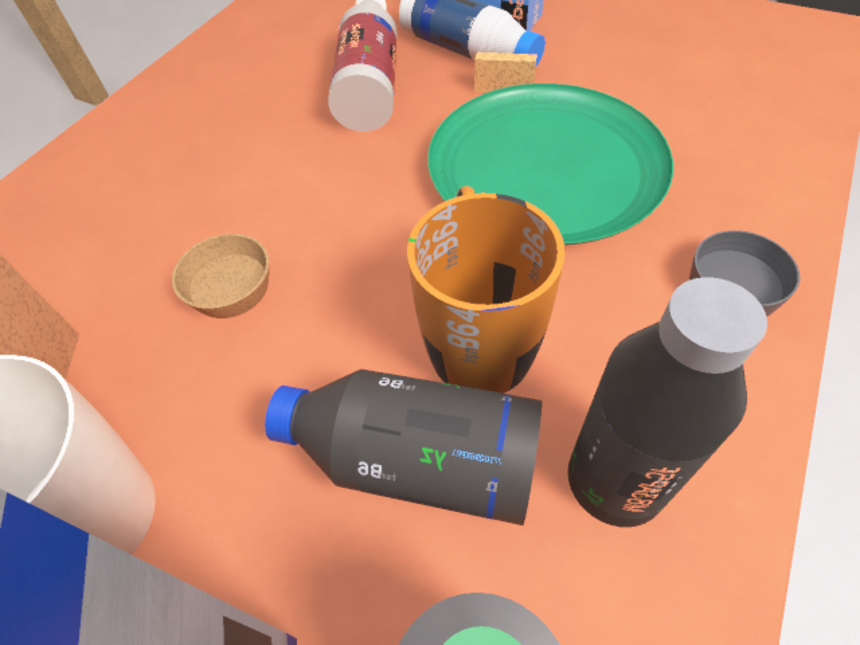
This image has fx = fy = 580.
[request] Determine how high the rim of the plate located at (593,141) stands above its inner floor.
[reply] 13 mm
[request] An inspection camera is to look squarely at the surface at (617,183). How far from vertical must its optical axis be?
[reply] 0 deg
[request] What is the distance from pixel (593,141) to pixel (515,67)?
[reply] 96 mm
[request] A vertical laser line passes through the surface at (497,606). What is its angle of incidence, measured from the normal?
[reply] 56 deg
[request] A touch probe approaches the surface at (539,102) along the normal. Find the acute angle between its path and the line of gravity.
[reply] 25 deg
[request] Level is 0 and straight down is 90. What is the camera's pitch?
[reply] 55 deg
